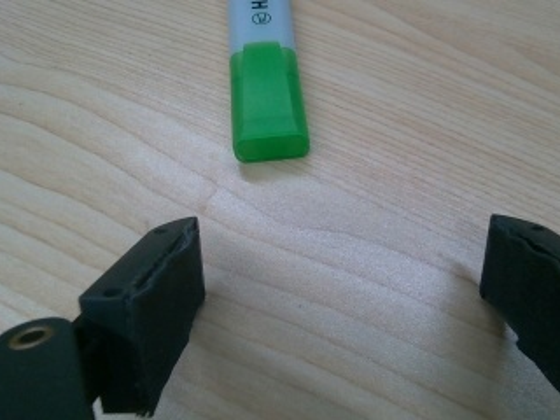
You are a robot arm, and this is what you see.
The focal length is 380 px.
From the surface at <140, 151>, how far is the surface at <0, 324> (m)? I'd say 0.064 m.
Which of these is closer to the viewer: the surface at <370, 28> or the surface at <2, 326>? The surface at <2, 326> is the nearer one.
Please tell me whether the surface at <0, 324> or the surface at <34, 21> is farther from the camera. The surface at <34, 21> is the more distant one.
